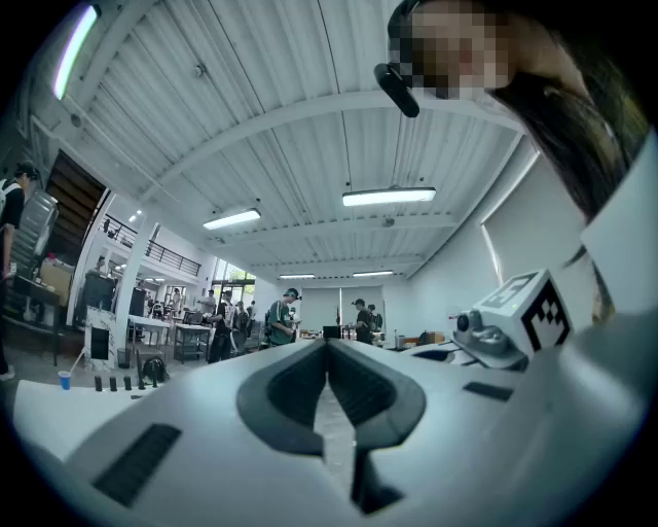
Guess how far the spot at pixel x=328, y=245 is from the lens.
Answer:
About 3.62 m.
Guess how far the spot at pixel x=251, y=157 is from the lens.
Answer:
About 1.53 m.
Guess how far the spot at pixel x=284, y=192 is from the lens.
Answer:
About 2.10 m.
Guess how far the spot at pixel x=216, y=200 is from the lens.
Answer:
About 2.12 m.
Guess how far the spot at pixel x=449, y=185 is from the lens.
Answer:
About 1.79 m.
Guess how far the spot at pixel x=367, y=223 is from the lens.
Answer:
About 2.58 m.
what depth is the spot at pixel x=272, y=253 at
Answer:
About 4.02 m.
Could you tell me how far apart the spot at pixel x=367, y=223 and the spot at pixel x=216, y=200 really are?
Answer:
About 2.58 m.
